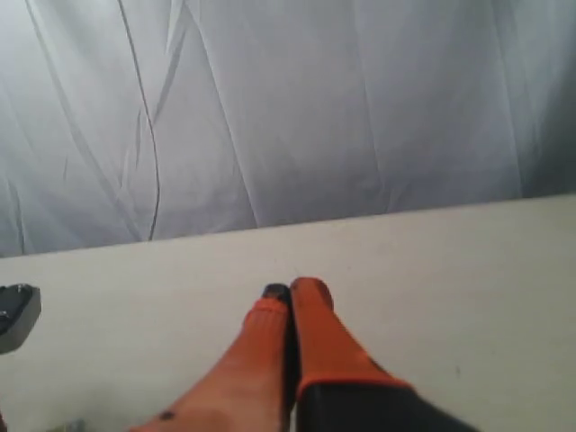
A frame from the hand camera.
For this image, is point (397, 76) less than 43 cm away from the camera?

nope

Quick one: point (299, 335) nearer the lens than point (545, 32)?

yep

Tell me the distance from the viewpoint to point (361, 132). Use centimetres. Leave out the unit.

77.1

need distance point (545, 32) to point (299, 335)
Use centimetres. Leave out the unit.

72.7

